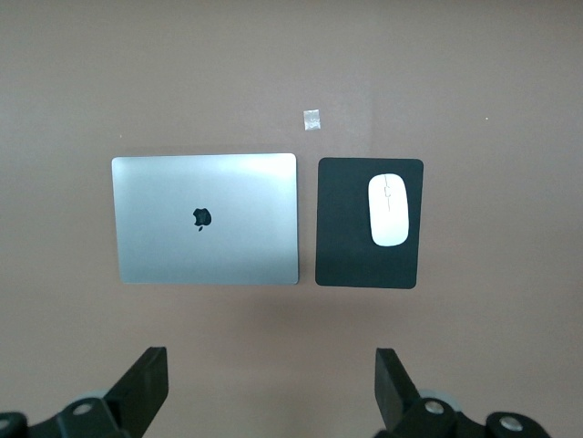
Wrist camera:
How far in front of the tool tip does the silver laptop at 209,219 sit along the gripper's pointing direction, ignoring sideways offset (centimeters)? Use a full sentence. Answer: In the pointing direction, the distance still to close between the jaws and the silver laptop at 209,219 is 41.4 cm.
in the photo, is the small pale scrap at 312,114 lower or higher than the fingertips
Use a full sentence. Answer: The small pale scrap at 312,114 is higher in the photo.
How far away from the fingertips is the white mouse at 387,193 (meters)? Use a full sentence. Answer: The straight-line distance between the gripper tips and the white mouse at 387,193 is 0.417 m.
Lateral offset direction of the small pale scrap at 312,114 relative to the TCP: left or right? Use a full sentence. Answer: In the photo, the small pale scrap at 312,114 is found to the right of the gripper.
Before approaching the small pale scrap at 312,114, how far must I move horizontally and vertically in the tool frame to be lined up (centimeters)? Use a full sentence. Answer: The alignment correction needed for the small pale scrap at 312,114 in the gripper frame is 3.8 cm to the right and 19.6 cm up.
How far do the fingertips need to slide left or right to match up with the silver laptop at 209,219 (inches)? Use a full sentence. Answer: The arm's lateral step to align the jaws with the silver laptop at 209,219 is 5.0 in to the left.
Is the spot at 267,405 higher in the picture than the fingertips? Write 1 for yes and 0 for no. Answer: 0.
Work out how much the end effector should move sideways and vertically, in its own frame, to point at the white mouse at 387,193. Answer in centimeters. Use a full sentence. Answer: Aligning the claw with the white mouse at 387,193 in the gripper's own frame takes 15.2 cm to the right and 7.3 cm up.
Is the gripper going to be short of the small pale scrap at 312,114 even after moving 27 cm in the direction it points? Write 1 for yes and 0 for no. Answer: 1
